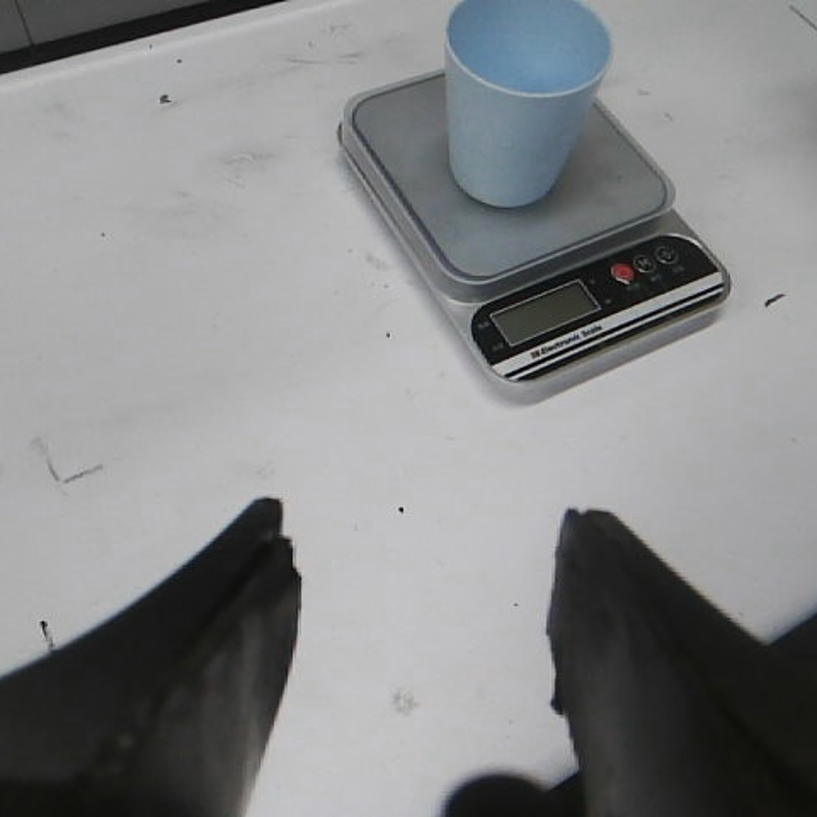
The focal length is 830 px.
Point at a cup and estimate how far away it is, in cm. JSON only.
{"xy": [523, 102], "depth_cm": 35.6}
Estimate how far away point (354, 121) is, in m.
0.456
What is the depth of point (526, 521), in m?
0.378
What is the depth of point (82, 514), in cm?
36.4
